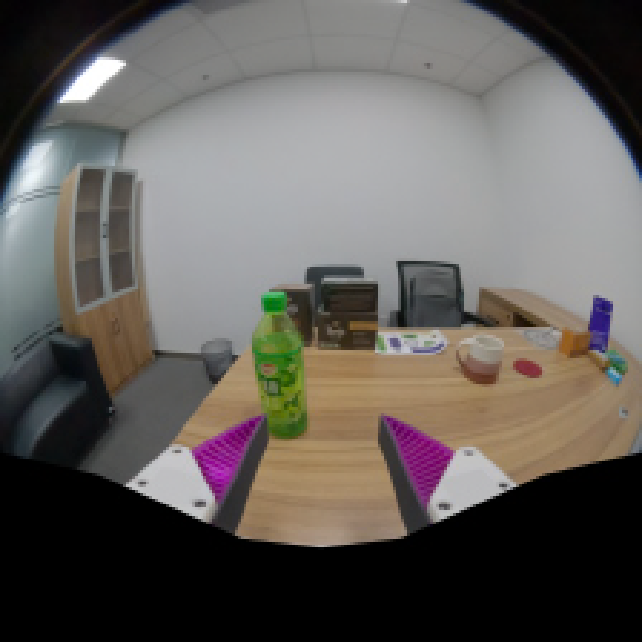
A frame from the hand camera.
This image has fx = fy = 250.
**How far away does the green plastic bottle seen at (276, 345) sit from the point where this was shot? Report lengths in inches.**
about 11 in

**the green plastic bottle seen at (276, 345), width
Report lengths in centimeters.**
about 6 cm

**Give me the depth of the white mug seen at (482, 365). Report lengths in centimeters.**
about 41 cm

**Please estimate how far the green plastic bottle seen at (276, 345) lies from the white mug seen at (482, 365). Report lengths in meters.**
about 0.39 m

